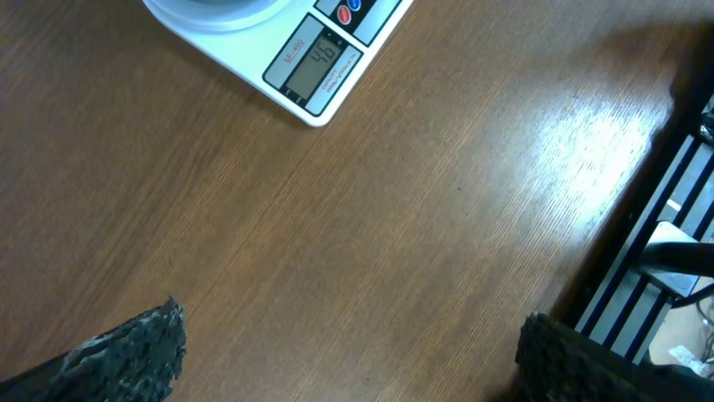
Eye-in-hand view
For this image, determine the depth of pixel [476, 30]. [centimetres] roughly 32 cm
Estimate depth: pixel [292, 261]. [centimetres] roughly 30 cm
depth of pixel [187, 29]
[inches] roughly 11 in
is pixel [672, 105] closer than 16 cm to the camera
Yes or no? no
